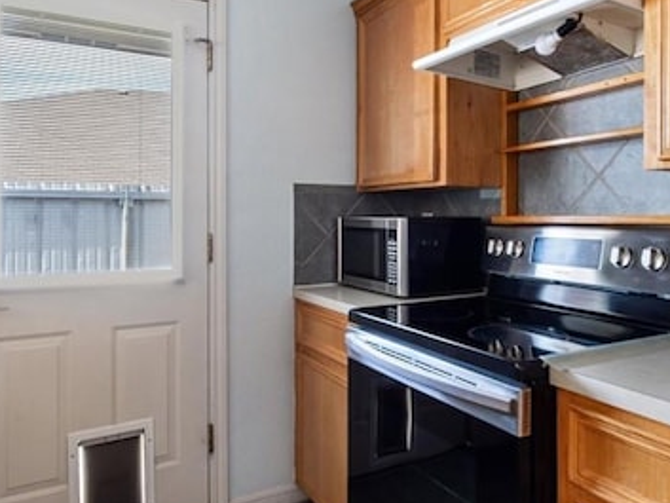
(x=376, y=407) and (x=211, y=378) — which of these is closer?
(x=376, y=407)

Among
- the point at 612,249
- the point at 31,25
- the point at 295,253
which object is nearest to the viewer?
the point at 612,249

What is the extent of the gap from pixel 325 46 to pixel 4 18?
1.15m

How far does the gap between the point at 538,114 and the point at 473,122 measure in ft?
0.77

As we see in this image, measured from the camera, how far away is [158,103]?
204cm

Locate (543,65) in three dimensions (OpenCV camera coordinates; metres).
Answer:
(0.67, -0.60, 1.65)

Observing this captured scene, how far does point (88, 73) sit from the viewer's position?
6.38ft

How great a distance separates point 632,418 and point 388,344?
2.20 feet

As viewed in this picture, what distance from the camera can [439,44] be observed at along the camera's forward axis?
71.4 inches

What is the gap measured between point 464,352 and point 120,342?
4.40ft

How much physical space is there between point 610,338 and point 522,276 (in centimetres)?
45

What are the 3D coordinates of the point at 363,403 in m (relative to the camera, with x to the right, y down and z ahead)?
(0.09, 0.44, 1.66)

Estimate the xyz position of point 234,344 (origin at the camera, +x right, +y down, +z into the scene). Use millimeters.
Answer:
(-382, 354, 2212)

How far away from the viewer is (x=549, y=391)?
3.57ft

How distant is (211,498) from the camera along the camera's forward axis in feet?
7.26

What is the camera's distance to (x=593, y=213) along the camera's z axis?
5.49 feet

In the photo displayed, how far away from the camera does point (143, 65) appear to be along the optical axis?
2009mm

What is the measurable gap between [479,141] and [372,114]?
52cm

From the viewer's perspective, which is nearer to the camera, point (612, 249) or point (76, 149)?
point (612, 249)

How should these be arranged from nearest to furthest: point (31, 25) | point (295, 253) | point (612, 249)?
point (612, 249) < point (31, 25) < point (295, 253)

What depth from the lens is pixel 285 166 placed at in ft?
7.42

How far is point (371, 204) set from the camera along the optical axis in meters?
2.44
